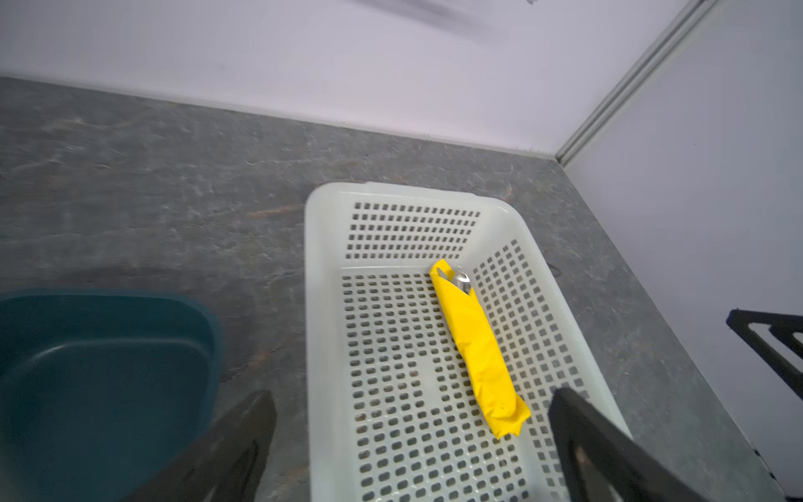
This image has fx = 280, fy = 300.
### How far is it, along the gripper's heading, from the fingertips to the white basket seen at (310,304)?
That'd be 11.2 cm.

### How far ahead, along the approach direction, is the paper napkin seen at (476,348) from the gripper fingers?
Roughly 18.7 cm ahead of the tips.

### Looking at the image, how far left or right of the fingertips is the utensils?
Around 8.0 cm to the right.

### Along the approach direction, how far must the gripper still advance to reach the dark teal tray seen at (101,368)?
10.6 cm ahead.

### Which way, and how far, should the hand shift sideways to be centered on the white basket?
About 7.0 cm to the left.

